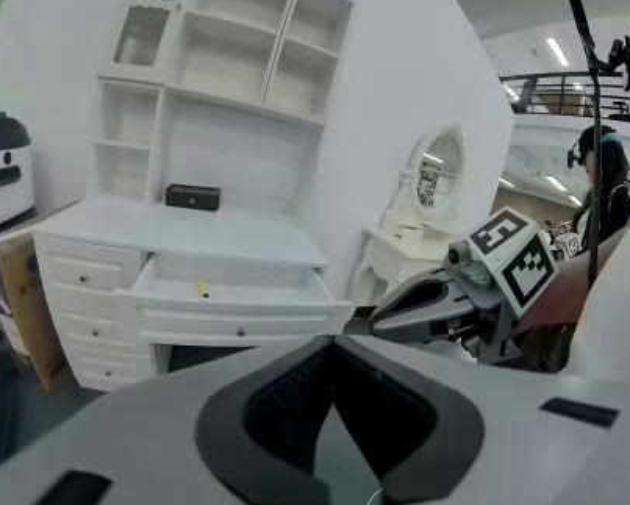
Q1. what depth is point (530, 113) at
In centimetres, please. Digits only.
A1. 268.2

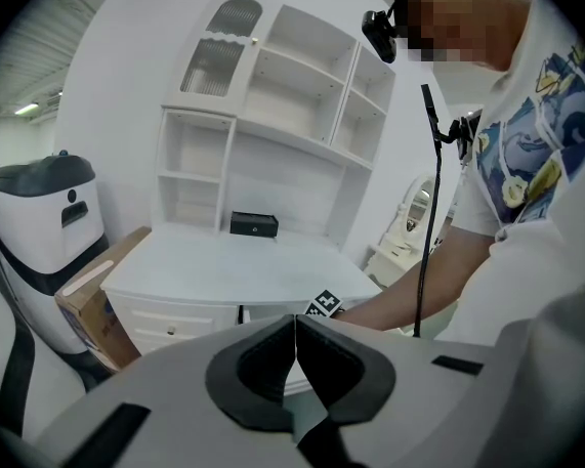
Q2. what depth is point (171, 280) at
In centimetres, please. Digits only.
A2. 35.1

